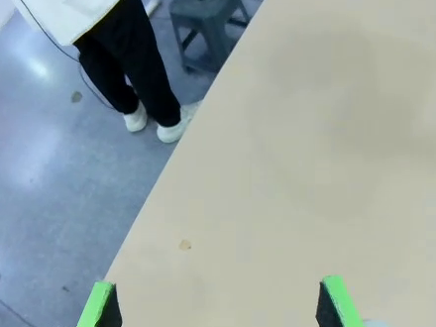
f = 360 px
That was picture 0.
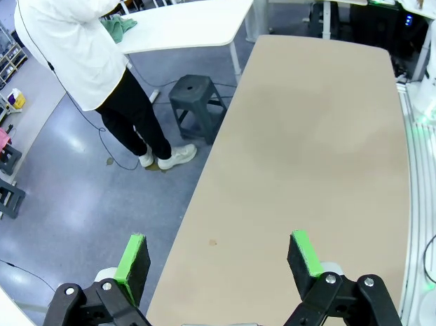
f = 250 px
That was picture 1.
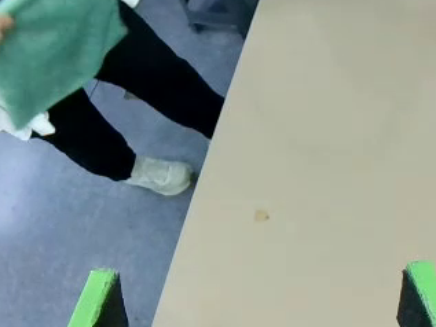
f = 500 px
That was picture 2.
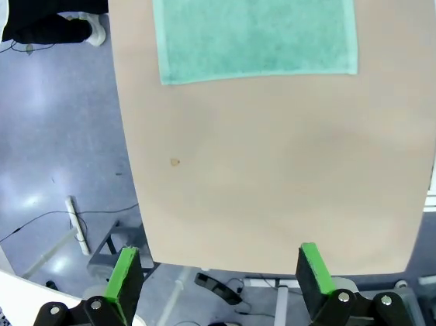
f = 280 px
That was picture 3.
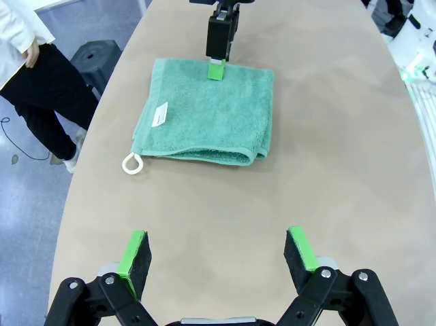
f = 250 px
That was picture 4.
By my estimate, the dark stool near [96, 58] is 1.09 m from the camera.
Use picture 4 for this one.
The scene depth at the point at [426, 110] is 0.54 m.
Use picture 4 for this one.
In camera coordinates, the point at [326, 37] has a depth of 0.45 m.
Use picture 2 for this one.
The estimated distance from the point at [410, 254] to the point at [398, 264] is 0.02 m.
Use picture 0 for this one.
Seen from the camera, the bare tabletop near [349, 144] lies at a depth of 0.56 m.
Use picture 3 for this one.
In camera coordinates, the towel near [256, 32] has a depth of 0.42 m.
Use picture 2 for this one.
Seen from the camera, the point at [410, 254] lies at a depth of 0.54 m.
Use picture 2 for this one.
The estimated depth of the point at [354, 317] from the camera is 0.54 m.
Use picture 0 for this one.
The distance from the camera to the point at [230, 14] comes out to 1.50 m.
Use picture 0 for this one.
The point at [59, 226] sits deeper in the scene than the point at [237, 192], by 1.10 m.
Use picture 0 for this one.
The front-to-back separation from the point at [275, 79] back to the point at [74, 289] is 0.86 m.
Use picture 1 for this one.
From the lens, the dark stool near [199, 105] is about 1.62 m away.
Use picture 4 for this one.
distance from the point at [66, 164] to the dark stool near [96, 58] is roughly 0.61 m
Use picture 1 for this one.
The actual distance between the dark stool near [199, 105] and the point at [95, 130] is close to 1.35 m.
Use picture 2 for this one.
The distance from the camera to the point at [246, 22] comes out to 1.81 m.
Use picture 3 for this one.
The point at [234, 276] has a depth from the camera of 1.82 m.
